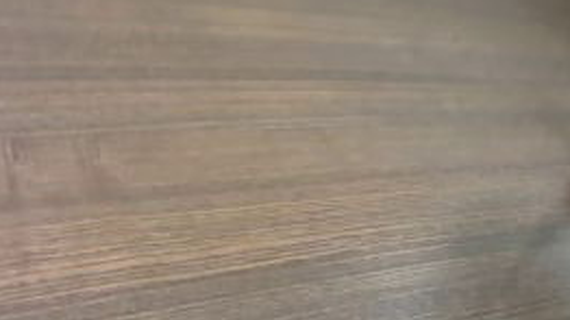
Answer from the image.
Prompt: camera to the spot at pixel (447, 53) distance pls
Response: 57.3 centimetres

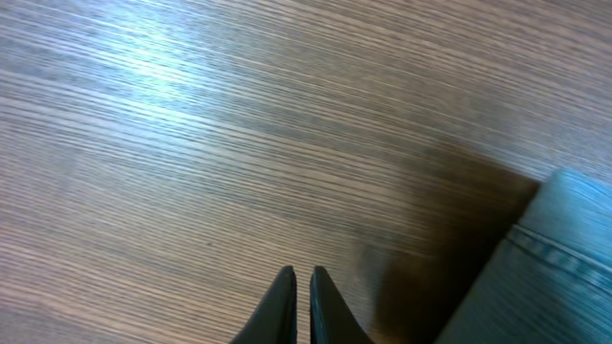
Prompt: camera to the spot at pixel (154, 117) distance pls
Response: 16.3 centimetres

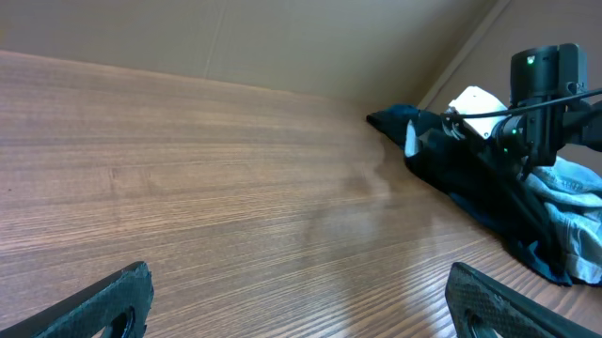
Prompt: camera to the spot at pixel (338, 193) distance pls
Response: 47.1 centimetres

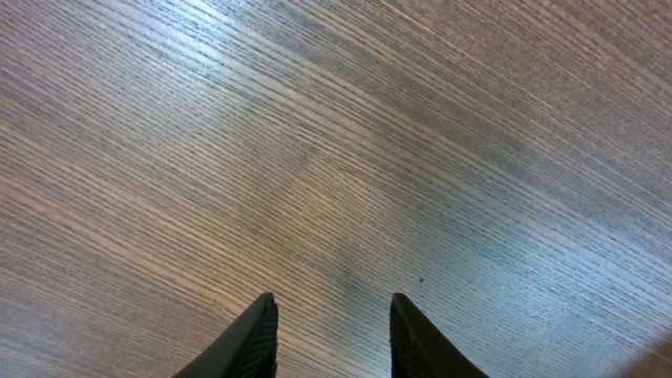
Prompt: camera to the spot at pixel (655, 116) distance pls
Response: 15.5 centimetres

